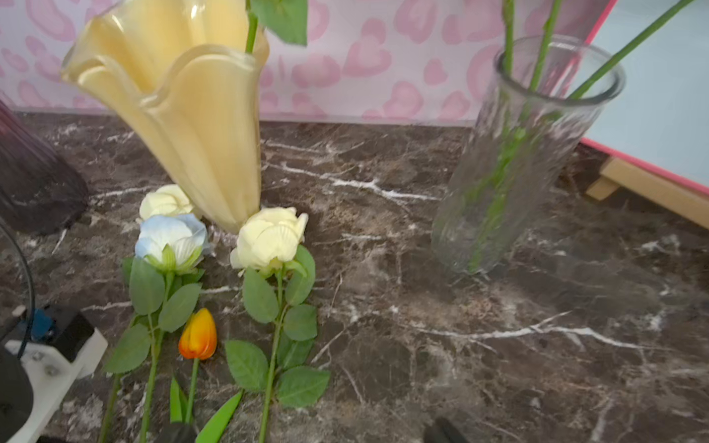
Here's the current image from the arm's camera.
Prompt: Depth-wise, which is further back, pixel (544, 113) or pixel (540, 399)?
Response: pixel (540, 399)

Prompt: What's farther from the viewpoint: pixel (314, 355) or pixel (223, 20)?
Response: pixel (314, 355)

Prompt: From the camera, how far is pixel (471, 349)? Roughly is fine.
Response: 338 millimeters

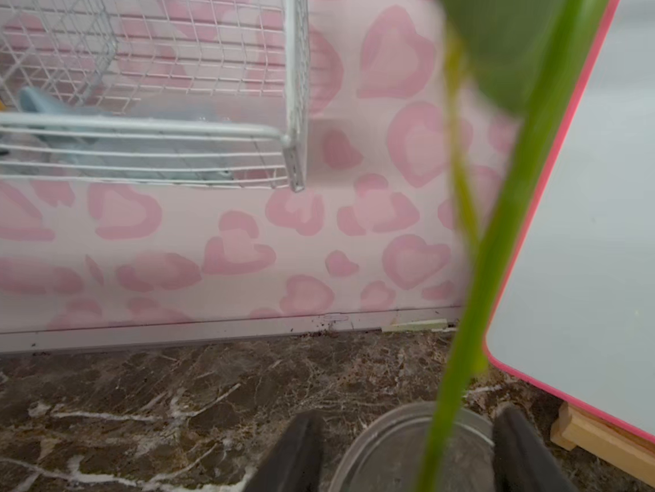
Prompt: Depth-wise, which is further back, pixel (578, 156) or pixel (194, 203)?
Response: pixel (194, 203)

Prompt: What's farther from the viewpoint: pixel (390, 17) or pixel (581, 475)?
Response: pixel (581, 475)

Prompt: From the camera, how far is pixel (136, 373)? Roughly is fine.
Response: 404 millimeters

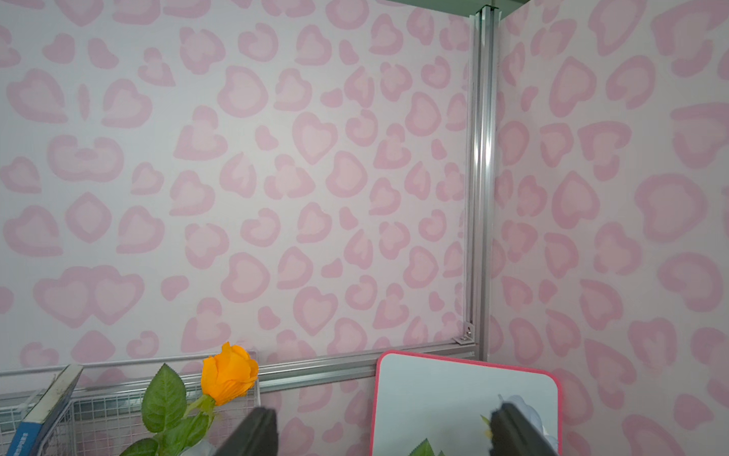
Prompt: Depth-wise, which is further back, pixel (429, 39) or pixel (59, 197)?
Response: pixel (429, 39)

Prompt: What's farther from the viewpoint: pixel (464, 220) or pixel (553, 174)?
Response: pixel (464, 220)

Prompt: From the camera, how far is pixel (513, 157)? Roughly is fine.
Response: 578 millimeters

